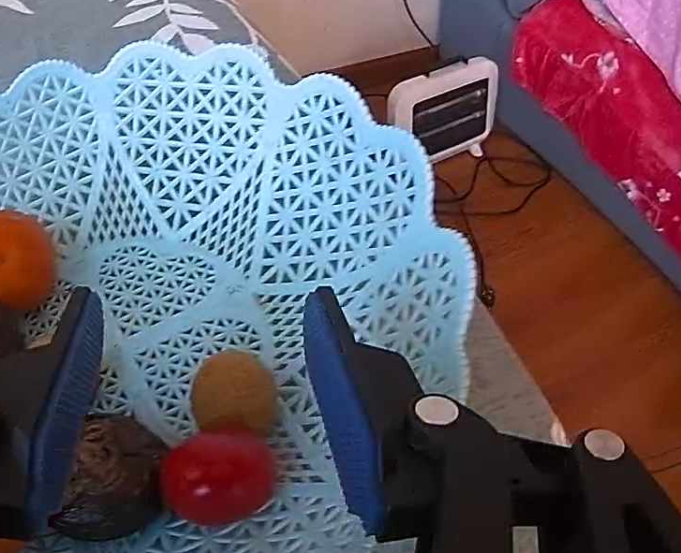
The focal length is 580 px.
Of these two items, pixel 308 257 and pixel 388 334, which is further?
pixel 308 257

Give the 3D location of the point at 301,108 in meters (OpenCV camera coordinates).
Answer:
(-0.013, -0.059, 0.198)

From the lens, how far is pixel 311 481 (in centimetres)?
14.8

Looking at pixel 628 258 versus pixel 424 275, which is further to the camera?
pixel 628 258

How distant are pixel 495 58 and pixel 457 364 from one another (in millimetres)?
1452

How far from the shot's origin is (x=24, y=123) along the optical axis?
0.201 m

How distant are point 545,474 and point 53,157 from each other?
0.211 m

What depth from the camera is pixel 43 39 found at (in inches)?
12.63

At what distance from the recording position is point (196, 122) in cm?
21.4

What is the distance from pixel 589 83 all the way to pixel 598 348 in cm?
54.6

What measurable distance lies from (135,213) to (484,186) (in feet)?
4.067

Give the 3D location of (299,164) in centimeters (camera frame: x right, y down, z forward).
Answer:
(-1.5, -4.0, 20.4)

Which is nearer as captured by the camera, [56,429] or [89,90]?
[56,429]

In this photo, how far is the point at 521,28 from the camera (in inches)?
49.27

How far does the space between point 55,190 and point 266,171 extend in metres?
0.088

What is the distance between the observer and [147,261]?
0.691ft

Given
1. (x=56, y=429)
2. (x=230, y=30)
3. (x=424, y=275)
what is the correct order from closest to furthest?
(x=56, y=429) → (x=424, y=275) → (x=230, y=30)

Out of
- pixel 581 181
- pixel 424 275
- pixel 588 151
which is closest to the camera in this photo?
pixel 424 275

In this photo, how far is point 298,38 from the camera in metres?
1.384

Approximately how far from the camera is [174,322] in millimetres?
196

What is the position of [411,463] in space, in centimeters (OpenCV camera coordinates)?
(1.1, 2.8, 8.2)

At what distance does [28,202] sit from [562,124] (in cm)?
130.3

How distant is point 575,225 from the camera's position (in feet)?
4.241
